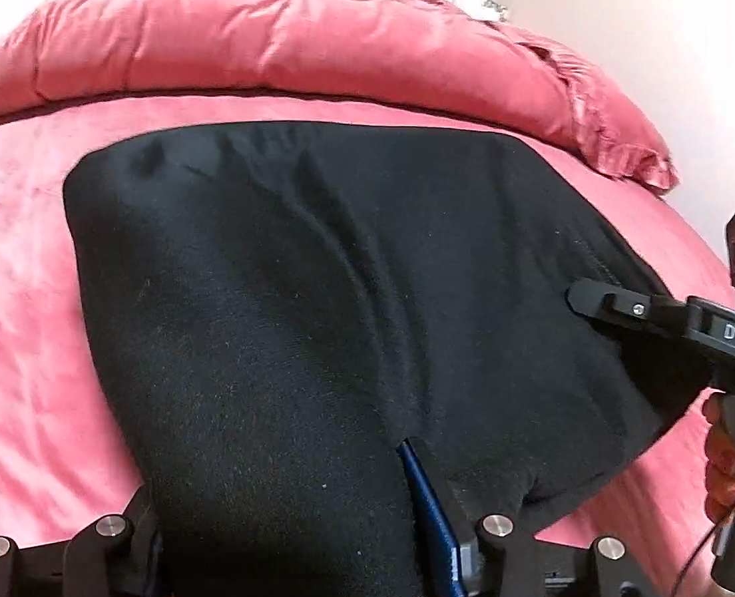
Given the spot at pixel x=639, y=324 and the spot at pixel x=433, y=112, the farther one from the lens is the spot at pixel x=433, y=112.
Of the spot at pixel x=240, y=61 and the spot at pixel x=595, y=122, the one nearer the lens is the spot at pixel x=240, y=61.
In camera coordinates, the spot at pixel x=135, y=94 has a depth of 45.3 cm.
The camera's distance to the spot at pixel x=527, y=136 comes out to 78.3 cm.
